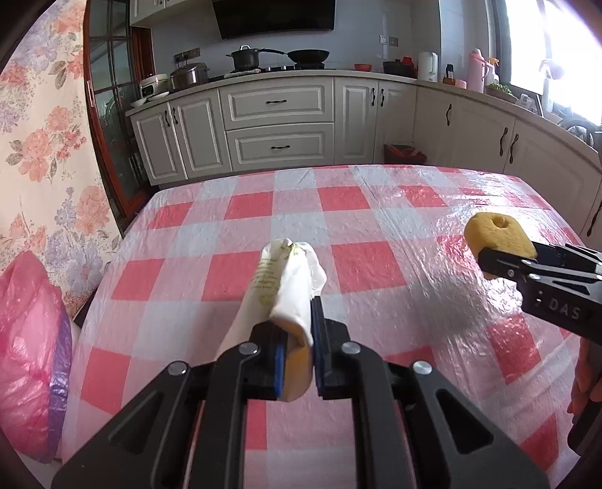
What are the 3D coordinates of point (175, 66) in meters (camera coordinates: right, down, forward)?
(-1.105, -1.610, 1.357)

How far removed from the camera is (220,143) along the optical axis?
143.4cm

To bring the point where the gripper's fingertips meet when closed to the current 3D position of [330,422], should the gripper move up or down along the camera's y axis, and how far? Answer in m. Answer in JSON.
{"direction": "down", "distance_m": 0.067}

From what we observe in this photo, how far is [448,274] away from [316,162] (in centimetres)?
150.6

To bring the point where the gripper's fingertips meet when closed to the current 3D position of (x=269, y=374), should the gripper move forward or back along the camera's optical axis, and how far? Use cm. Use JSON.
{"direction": "back", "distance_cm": 6.5}

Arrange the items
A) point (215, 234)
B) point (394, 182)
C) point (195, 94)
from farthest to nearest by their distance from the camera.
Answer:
point (195, 94)
point (394, 182)
point (215, 234)

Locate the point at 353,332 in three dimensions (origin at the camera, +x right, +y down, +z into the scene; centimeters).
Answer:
(3.7, 5.8, 15.0)

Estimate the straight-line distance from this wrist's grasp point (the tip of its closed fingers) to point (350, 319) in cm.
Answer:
4.9

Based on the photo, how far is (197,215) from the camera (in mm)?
270

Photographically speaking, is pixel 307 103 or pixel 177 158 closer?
pixel 307 103

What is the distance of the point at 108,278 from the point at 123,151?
6.385 feet

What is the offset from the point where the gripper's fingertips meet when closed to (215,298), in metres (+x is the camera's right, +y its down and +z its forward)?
(-0.069, 0.006, 0.047)

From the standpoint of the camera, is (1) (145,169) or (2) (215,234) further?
(1) (145,169)

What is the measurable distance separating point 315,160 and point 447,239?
1.457 m

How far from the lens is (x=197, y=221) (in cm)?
25.9

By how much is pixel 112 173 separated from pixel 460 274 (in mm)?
1976

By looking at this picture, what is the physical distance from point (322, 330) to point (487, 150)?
1119 mm

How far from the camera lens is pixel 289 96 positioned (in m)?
1.242

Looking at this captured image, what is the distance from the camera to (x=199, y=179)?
5.298 feet

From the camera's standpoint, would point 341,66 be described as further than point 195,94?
Yes

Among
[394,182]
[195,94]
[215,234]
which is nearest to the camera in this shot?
[215,234]

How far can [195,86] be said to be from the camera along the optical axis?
44.69 inches

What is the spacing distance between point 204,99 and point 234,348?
64.40 inches

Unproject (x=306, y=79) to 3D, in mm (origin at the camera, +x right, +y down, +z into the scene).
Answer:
(40, -1043, 1166)

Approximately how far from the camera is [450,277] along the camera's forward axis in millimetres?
177

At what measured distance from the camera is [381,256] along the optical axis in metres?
0.201

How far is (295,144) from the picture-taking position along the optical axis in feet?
4.807
